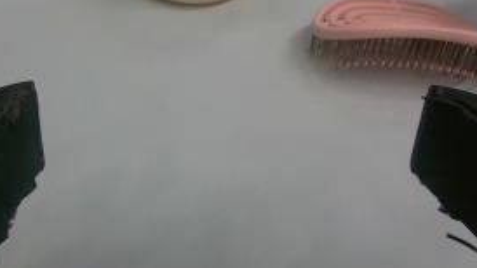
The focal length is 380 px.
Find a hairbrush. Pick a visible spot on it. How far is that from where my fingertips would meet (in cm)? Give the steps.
Where the fingertips would meet: pixel (225, 90), depth ≈ 11.2 cm
Hairbrush: pixel (399, 32), depth ≈ 22.8 cm
Forward = object depth − fingertip depth = 22.8 − 11.2 = 11.6 cm
Right of the fingertips ≈ 11.6 cm
Down from the fingertips ≈ -3.4 cm
Total distance = √(forward² + right² + down²) = √(11.6² + 11.6² + (-3.4)²) = 16.8 cm
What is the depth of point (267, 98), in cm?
23.2
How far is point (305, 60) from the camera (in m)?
0.260
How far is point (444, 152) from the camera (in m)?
0.081
